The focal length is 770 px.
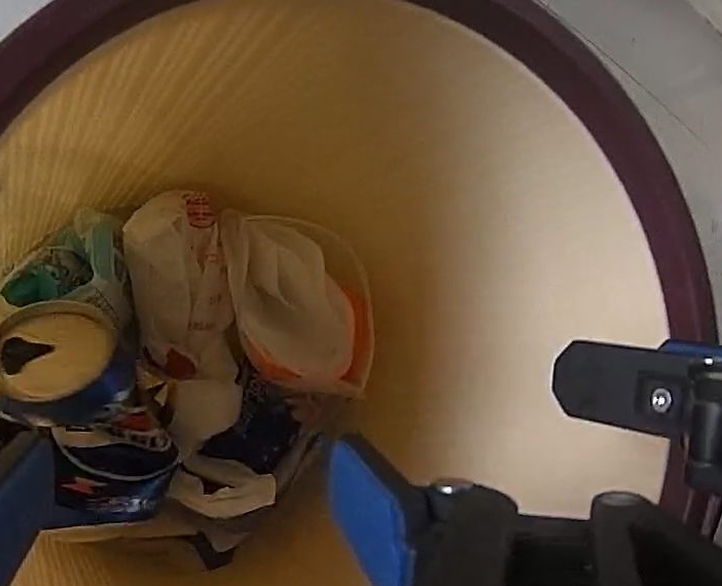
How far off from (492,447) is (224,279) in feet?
0.49

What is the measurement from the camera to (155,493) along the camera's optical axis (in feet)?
1.07

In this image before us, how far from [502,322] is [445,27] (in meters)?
0.13

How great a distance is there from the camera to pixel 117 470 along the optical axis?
0.32 m

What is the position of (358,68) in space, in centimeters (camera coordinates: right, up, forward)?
(0.1, 7.0, 23.4)

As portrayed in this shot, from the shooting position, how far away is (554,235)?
26.3 centimetres

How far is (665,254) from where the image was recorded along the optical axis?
23.2 cm

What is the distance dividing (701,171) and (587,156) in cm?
92.4

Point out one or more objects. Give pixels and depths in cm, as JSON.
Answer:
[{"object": "trash bin", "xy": [647, 161], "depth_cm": 22.5}]

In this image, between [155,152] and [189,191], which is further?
[189,191]

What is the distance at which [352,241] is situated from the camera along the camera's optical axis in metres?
0.35

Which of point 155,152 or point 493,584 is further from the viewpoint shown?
point 155,152

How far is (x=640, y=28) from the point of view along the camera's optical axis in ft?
3.26

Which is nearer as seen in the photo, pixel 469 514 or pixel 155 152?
pixel 469 514

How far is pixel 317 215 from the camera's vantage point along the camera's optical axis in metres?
0.35

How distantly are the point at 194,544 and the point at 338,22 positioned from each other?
266mm

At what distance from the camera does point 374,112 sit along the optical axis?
260mm

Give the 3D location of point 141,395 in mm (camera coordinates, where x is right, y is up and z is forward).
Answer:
(-100, -48, 340)
